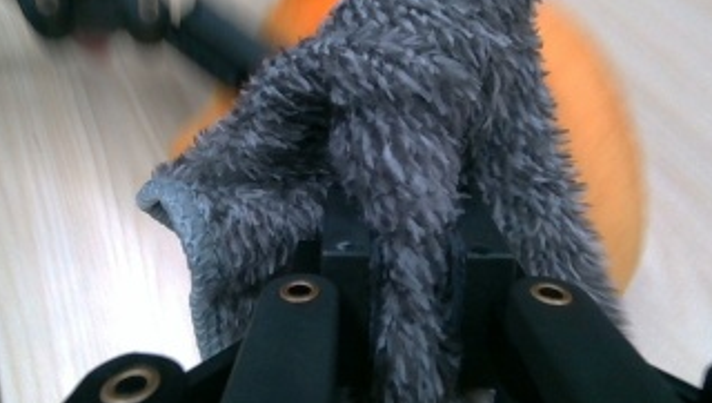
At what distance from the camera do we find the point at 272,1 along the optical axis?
0.291 meters

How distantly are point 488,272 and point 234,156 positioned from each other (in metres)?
0.051

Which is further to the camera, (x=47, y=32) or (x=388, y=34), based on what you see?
(x=47, y=32)

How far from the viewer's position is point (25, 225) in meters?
0.207

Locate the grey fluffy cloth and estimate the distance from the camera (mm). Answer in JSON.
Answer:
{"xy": [412, 156], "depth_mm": 79}

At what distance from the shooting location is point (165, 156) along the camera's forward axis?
0.228 metres

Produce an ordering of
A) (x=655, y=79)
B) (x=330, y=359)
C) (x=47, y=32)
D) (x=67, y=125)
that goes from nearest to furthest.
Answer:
(x=330, y=359), (x=47, y=32), (x=67, y=125), (x=655, y=79)

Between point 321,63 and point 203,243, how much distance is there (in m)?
0.039

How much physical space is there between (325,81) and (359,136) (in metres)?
0.012

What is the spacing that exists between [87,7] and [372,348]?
0.355 ft

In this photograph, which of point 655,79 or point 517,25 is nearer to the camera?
point 517,25

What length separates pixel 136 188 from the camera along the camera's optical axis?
0.218 meters

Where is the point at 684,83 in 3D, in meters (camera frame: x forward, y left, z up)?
(0.257, -0.176, 0.063)

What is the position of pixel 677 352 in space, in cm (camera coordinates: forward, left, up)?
(18.3, -11.9, -5.6)

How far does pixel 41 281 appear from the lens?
0.194 metres

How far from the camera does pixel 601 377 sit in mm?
54

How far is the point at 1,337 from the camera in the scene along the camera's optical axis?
0.182 m

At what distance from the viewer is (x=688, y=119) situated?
243 millimetres
